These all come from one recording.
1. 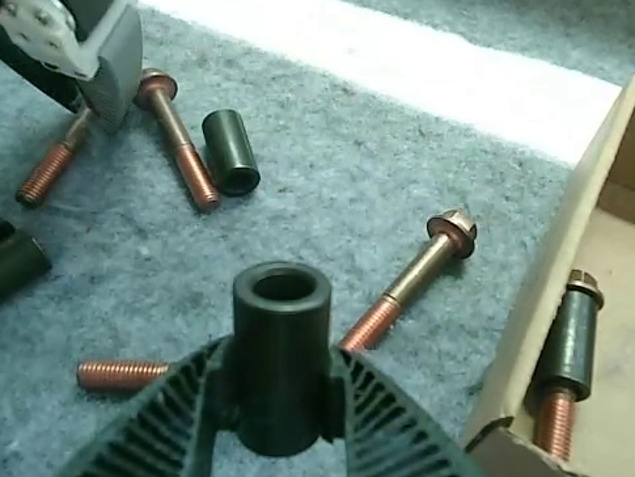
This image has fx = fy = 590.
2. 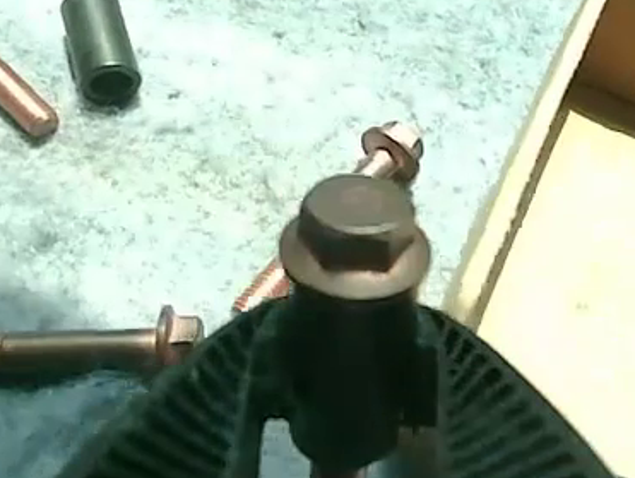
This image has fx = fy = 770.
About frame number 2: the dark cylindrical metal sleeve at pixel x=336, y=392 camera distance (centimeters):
11.2
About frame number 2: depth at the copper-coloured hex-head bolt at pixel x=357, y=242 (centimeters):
9.7
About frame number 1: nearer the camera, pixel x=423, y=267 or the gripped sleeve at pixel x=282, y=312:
gripped sleeve at pixel x=282, y=312
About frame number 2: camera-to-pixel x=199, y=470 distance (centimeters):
9.2
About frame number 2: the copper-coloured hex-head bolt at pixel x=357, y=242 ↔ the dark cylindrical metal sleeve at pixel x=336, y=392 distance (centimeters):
2.6
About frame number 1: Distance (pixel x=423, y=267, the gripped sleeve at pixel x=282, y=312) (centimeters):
11.8
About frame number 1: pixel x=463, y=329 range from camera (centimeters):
21.3
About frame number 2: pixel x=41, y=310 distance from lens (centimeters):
20.8
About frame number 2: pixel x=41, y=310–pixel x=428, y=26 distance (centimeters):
16.3
